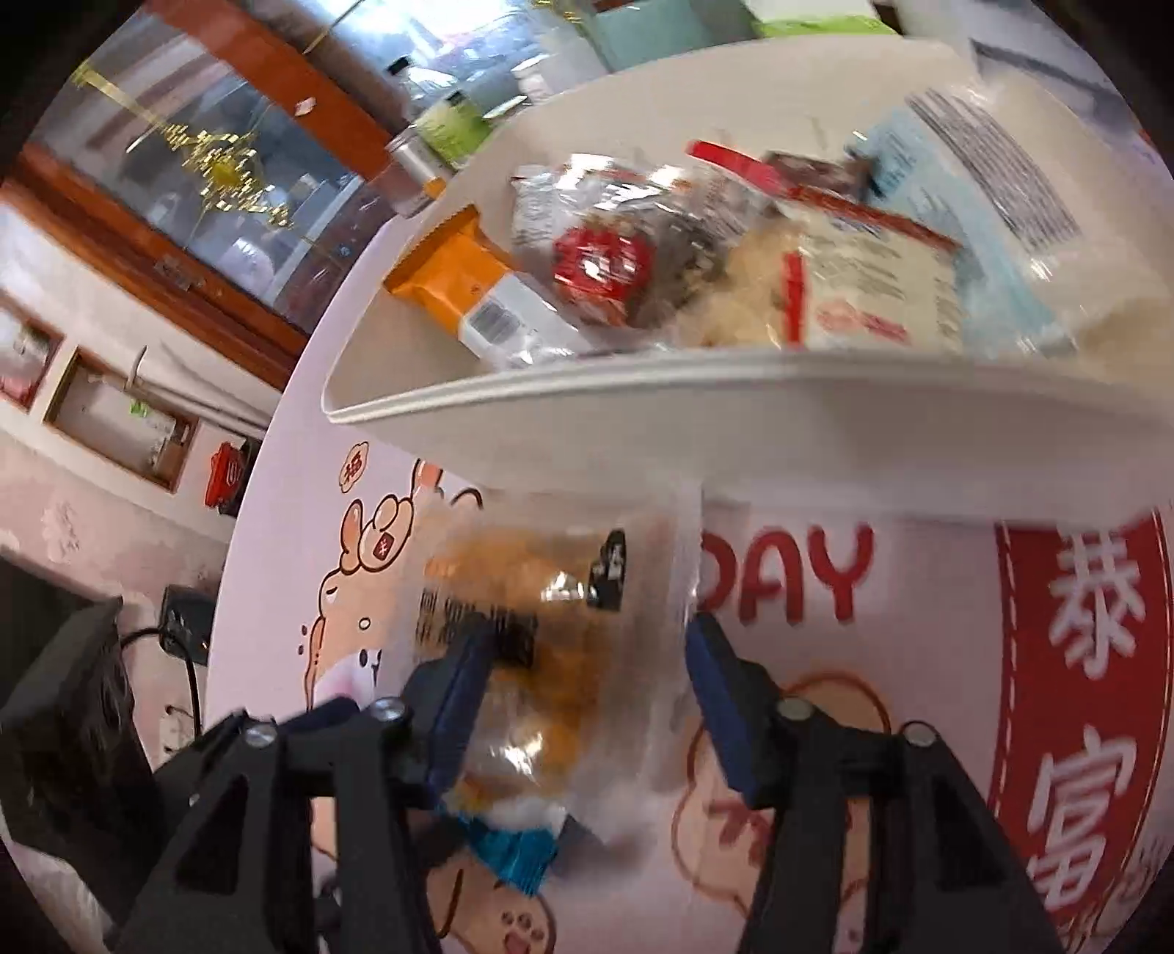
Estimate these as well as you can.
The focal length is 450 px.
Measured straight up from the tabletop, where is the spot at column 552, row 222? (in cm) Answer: 5.5 cm
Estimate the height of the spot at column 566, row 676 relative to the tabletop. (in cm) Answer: 4.1 cm
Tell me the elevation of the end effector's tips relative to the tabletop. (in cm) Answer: 2.9 cm
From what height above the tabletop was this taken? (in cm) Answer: 14.7 cm
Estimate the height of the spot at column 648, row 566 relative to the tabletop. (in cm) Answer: 3.5 cm
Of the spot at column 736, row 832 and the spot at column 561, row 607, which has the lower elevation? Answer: the spot at column 736, row 832
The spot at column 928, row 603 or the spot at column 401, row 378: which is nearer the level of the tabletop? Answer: the spot at column 928, row 603
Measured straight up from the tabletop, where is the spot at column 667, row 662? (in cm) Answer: 2.7 cm
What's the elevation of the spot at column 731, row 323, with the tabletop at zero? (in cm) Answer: 3.0 cm
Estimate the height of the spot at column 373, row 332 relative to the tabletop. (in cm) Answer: 8.1 cm
